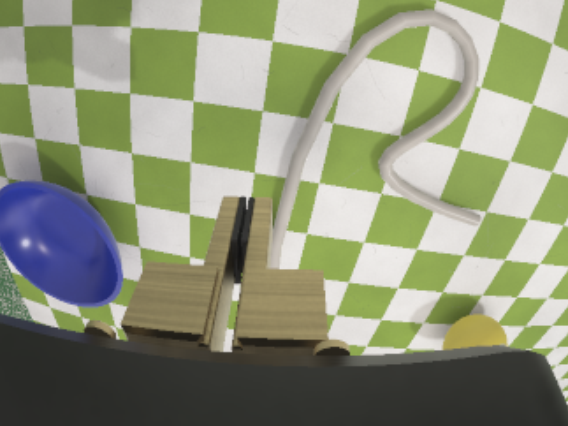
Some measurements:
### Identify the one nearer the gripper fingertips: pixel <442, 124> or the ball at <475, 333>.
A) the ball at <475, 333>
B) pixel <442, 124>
B) pixel <442, 124>

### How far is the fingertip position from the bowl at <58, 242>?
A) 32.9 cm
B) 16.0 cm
B) 16.0 cm

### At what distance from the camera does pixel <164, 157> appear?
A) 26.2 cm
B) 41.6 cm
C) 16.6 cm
C) 16.6 cm

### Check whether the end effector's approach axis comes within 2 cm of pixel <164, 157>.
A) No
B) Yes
A) No

